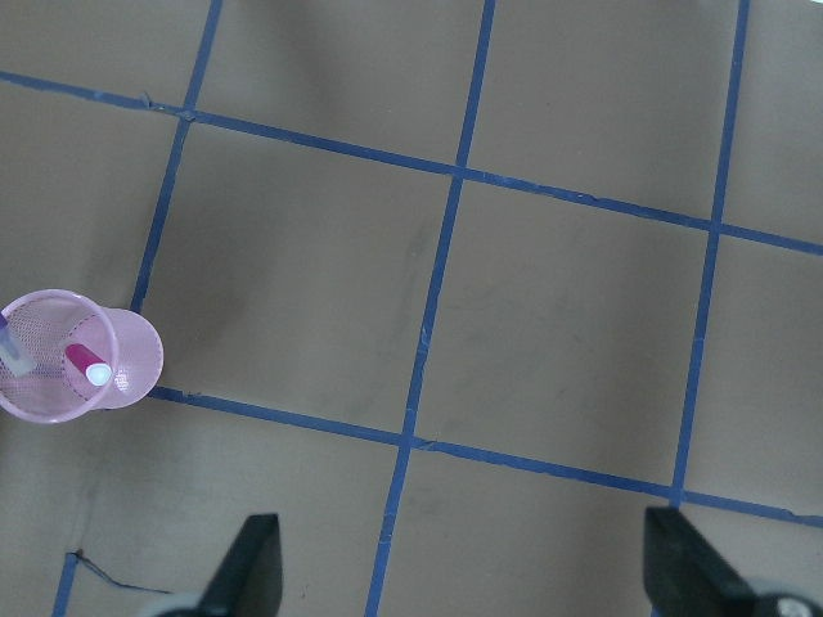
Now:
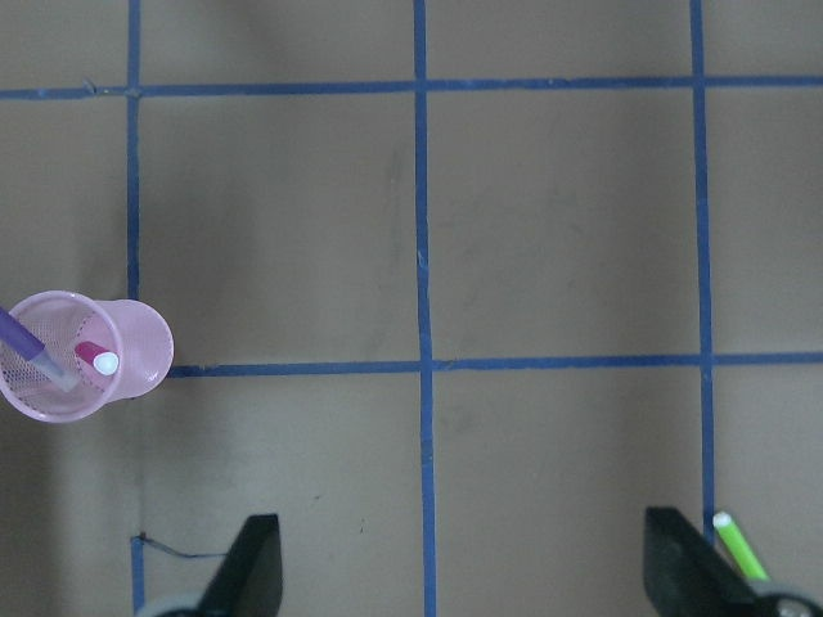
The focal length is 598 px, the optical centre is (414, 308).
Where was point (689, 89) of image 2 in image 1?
[706, 232]
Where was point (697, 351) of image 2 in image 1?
[669, 484]
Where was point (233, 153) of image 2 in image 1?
[267, 194]
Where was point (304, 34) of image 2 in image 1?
[361, 100]
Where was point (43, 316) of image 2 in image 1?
[42, 311]
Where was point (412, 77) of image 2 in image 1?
[453, 162]
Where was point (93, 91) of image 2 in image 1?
[148, 105]
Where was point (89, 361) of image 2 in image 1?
[79, 366]
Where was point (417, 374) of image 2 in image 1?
[395, 447]
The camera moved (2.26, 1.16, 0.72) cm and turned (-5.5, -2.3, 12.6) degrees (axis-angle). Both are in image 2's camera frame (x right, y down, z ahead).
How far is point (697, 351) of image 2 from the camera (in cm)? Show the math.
Match in image 1: (669, 484)
Lens distortion: small
With the camera's turn undone = (669, 484) rotated by (5.5, 2.3, -12.6) degrees = (719, 364)
Disparity in x = 719 - 697 = 22 px
Pixels from centre = 719 - 414 = 305 px
Depth = (focal length * move right - pixels from centre * move ahead) / disparity = (598 * 2.26 - 305 * 0.72) / 22 = (1351.48 - 219.6) / 22 = 1131.88 / 22 = 51.4 cm
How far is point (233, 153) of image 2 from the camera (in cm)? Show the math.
Match in image 1: (267, 194)
Lens distortion: small
With the camera's turn undone = (267, 194) rotated by (5.5, 2.3, -12.6) degrees = (262, 168)
Disparity in x = 262 - 233 = 29 px
Pixels from centre = 262 - 414 = -152 px
Depth = (focal length * move right - pixels from centre * move ahead) / disparity = (598 * 2.26 - (-152) * 0.72) / 29 = (1351.48 - (-109.44)) / 29 = 1460.92 / 29 = 50.4 cm
